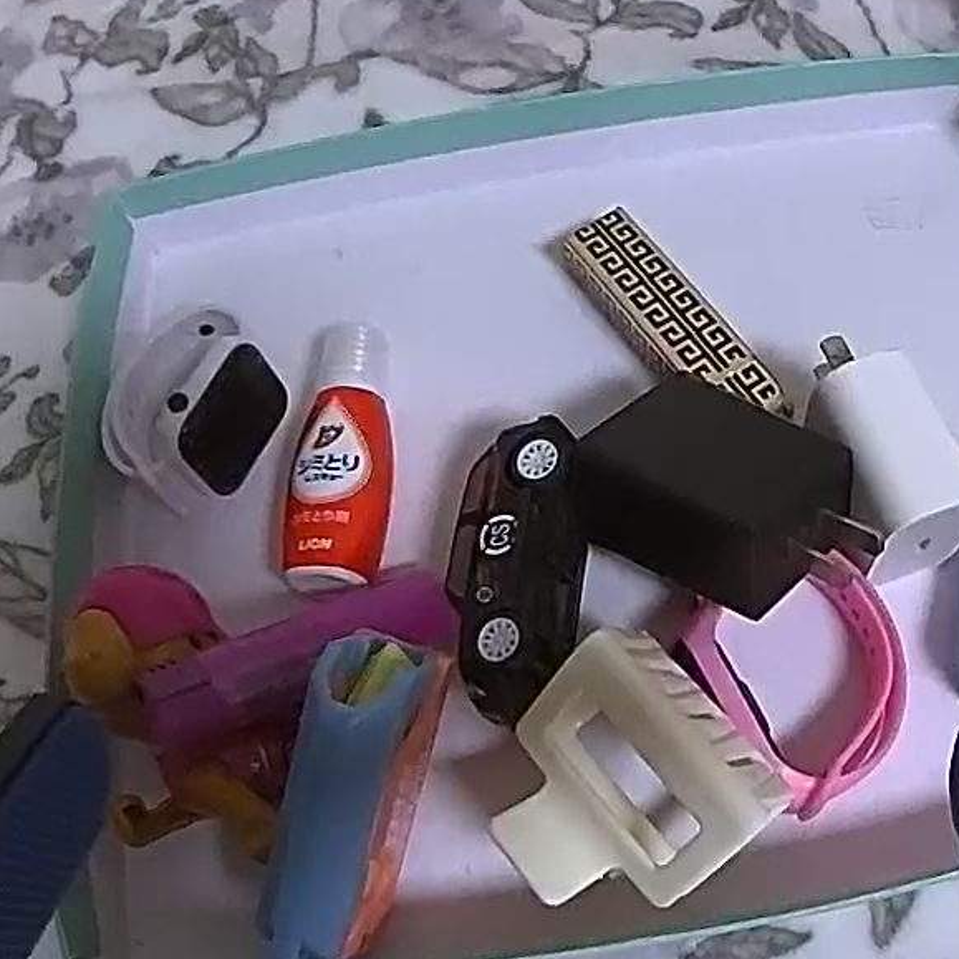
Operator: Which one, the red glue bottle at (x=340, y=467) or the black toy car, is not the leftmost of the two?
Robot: The black toy car
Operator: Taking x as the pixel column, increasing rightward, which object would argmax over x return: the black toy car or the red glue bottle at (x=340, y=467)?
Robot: The black toy car
